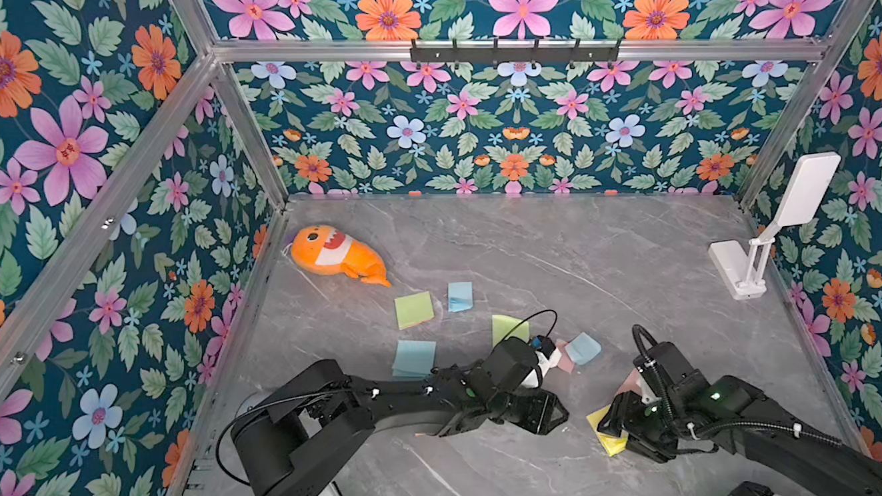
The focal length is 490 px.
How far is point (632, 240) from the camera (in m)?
1.146
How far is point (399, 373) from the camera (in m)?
0.930
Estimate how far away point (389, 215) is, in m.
1.197
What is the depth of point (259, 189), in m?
1.191
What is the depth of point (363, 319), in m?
1.012
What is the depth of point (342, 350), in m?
0.955
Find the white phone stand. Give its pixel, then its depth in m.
(745, 271), 1.009 m
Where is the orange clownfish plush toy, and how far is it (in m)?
(321, 249), 1.009 m
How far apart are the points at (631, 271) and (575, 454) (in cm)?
42.8
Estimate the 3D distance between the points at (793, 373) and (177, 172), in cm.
121.3
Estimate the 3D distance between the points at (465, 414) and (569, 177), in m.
0.736
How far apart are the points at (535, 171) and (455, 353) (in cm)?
49.6
